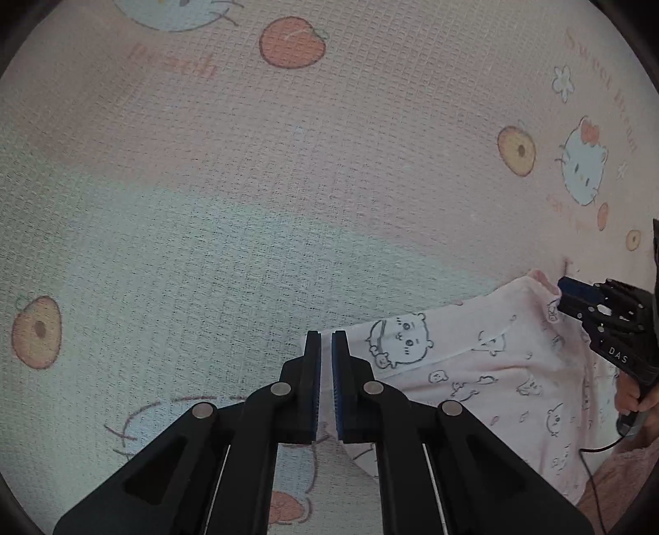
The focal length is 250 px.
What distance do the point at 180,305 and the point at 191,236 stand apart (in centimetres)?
4.7

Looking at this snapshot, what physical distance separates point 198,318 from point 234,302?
2.6 cm

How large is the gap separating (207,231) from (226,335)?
0.070 metres

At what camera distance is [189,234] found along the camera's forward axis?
153 millimetres

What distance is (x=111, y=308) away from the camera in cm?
13.1

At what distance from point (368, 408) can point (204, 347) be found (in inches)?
4.41

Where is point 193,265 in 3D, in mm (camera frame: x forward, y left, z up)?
(149, 87, 5)

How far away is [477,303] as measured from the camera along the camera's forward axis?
0.551 feet

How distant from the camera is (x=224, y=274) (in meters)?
0.151

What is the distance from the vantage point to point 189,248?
0.151 meters

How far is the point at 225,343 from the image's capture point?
14.3 centimetres

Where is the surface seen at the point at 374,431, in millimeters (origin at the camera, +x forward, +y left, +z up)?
(65, -14, -48)

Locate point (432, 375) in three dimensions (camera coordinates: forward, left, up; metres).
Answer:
(0.148, -0.070, -0.067)

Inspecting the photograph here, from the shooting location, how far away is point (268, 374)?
0.143m

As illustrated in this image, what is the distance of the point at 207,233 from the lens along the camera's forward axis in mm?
155

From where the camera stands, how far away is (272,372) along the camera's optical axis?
144 millimetres

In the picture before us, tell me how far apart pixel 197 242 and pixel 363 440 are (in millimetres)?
149

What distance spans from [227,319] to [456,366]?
0.510 ft
